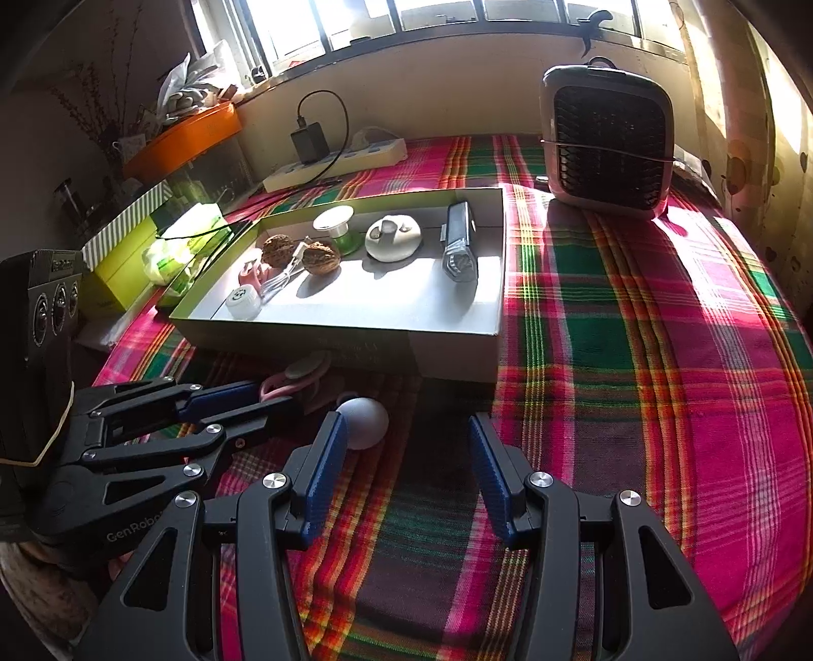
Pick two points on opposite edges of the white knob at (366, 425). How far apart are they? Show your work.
Actual size: about 2.3 cm
Opposite edges: (358, 397), (372, 446)
Size in the image = sqrt((372 - 358)^2 + (446 - 397)^2) = 51 px
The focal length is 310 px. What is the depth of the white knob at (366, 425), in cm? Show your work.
Distance from the camera = focal length * actual size / size in the image = 310 * 2.3 / 51 = 14.0 cm
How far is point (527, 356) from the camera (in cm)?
15.2
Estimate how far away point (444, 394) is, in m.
0.149
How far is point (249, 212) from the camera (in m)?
0.429
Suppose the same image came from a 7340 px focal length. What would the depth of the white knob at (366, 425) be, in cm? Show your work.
Distance from the camera = focal length * actual size / size in the image = 7340 * 2.3 / 51 = 331.0 cm
